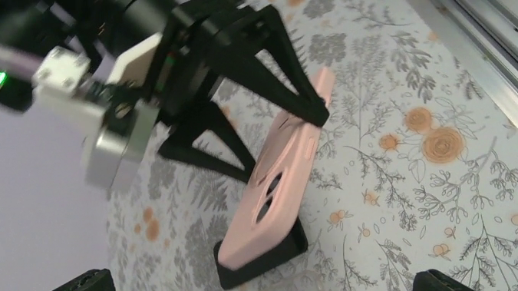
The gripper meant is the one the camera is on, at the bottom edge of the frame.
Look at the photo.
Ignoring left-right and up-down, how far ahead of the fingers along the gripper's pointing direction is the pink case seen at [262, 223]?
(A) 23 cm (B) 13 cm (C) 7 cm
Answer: C
